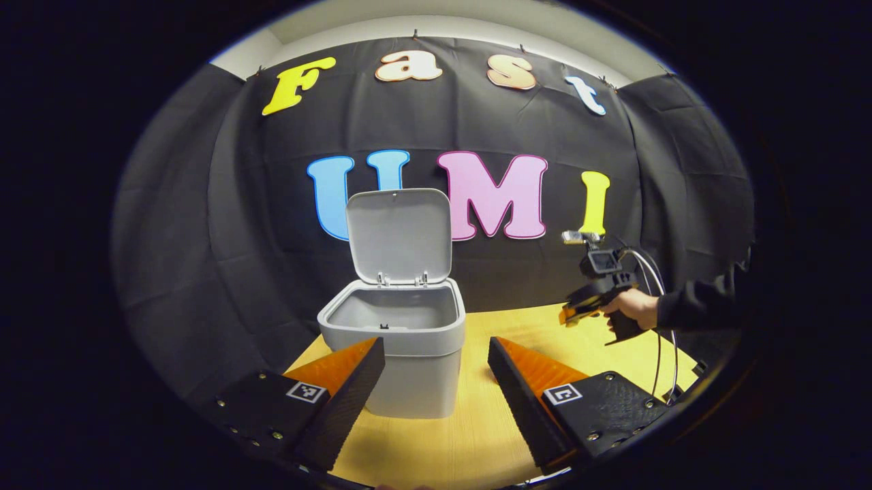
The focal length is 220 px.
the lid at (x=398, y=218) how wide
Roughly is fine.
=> 20 cm.
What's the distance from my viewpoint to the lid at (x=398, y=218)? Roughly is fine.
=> 39 cm.
